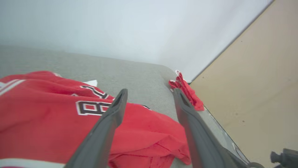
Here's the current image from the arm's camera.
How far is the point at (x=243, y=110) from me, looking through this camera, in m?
Roughly 0.915 m.
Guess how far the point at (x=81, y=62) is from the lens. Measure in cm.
Roughly 30.0 cm.
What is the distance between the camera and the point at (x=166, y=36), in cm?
Roughly 60.6 cm.
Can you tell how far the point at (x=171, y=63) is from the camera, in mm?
Roughly 795 mm.
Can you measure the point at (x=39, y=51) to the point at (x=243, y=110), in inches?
Roughly 50.0 in.
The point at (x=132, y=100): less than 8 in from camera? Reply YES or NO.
NO.
